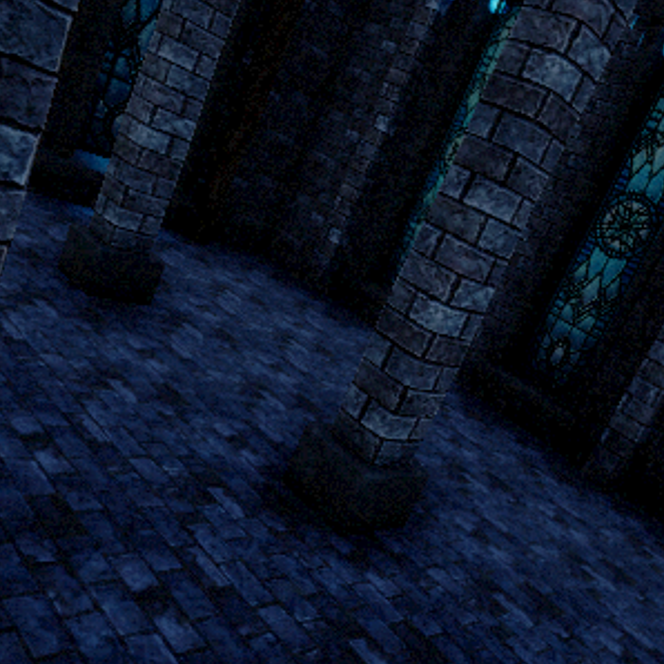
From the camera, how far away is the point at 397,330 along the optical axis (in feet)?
15.7

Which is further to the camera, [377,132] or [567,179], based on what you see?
[377,132]

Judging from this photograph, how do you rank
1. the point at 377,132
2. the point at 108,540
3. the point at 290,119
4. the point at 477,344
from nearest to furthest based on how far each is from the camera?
the point at 108,540 < the point at 477,344 < the point at 377,132 < the point at 290,119

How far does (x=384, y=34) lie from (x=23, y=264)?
23.6ft

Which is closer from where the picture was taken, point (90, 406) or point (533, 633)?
point (533, 633)

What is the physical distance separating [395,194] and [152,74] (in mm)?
5085

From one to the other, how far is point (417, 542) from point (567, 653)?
4.30 ft

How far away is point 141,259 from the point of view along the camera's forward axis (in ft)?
25.1

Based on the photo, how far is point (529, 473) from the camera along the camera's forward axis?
25.5ft

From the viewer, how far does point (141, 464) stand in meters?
4.78

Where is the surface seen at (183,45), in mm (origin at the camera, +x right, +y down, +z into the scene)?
(-1302, -2616, 7090)

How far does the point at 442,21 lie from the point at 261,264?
487cm

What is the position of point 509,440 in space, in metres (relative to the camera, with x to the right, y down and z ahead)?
(2.26, 1.37, 8.70)

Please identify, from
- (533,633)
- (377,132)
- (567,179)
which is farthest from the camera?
(377,132)

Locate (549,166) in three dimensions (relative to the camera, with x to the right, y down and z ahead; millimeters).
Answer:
(1428, -1067, 4565)

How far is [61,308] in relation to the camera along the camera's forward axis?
22.6ft

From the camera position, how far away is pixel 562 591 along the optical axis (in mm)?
5313

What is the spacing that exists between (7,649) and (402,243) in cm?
950

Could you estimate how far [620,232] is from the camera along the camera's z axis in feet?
29.9

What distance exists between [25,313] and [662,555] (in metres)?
6.53

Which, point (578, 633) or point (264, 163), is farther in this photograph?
point (264, 163)

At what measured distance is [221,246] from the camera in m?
12.7

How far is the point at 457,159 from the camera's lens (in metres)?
4.64
